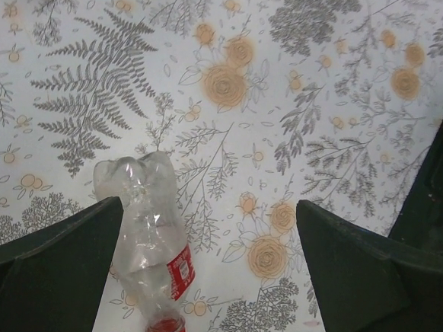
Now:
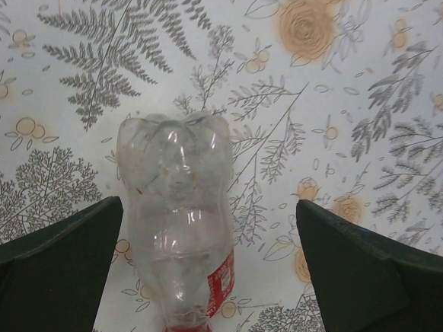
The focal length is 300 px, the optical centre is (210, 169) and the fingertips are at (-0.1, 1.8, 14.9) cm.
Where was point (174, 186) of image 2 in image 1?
[137, 206]
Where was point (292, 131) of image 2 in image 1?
[227, 158]
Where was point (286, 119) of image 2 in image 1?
[221, 150]
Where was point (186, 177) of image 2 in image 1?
[144, 198]
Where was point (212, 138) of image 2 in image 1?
[158, 166]
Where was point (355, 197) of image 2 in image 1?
[287, 202]
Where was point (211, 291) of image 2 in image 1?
[172, 277]
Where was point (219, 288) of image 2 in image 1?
[179, 275]
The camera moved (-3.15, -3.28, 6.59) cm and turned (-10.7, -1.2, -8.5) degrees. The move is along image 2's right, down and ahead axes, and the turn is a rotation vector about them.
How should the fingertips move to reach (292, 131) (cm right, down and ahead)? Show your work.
Match in image 1: (227, 158)
Lens distortion: small
With the camera's turn undone = (227, 158) rotated by (10.7, 1.2, 8.5) degrees = (239, 104)
Disparity in x = 239 - 292 = -53 px
Pixels from centre = 239 - 210 = 29 px
Depth = (focal length × move right - pixels from centre × move ahead) / disparity = (300 × (-3.15) - 29 × 6.59) / (-53) = (-945 - 191.11) / (-53) = -1136.11 / (-53) = 21.4 cm
Right of the camera = (x - centre x) × depth / focal length = (292 - 210) × 21.4 / 300 = 5.8 cm
Down from the camera = (y - centre y) × depth / focal length = (131 - 169) × 21.4 / 300 = -2.7 cm
Offset = (right, down, depth) - fingertips = (5.8, -2.7, 21.4) - (-0.1, 1.8, 14.9) = (5.9, -4.5, 6.5) cm
Between the fingers? no
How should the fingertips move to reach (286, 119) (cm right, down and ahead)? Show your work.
Match in image 1: (221, 150)
Lens distortion: small
With the camera's turn undone = (221, 150) rotated by (10.7, 1.2, 8.5) degrees = (235, 95)
Disparity in x = 235 - 286 = -51 px
Pixels from centre = 235 - 210 = 25 px
Depth = (focal length × move right - pixels from centre × move ahead) / disparity = (300 × (-3.15) - 25 × 6.59) / (-51) = (-945 - 164.75) / (-51) = -1109.75 / (-51) = 21.8 cm
Right of the camera = (x - centre x) × depth / focal length = (286 - 210) × 21.8 / 300 = 5.5 cm
Down from the camera = (y - centre y) × depth / focal length = (119 - 169) × 21.8 / 300 = -3.6 cm
Offset = (right, down, depth) - fingertips = (5.5, -3.6, 21.8) - (-0.1, 1.8, 14.9) = (5.6, -5.4, 6.9) cm
Between the fingers? no
